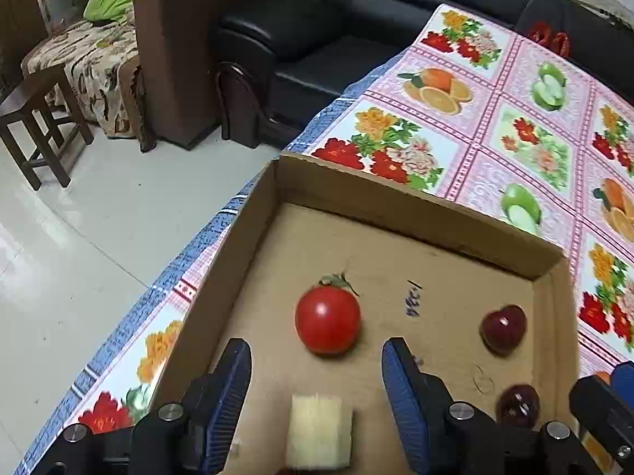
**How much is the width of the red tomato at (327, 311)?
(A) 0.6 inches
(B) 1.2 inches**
B

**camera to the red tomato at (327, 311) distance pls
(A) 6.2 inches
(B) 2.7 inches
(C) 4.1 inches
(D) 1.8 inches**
A

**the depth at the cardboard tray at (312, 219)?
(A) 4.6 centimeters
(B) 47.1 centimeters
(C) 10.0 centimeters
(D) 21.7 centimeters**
D

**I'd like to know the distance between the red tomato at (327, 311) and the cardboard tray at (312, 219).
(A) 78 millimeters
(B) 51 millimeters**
A

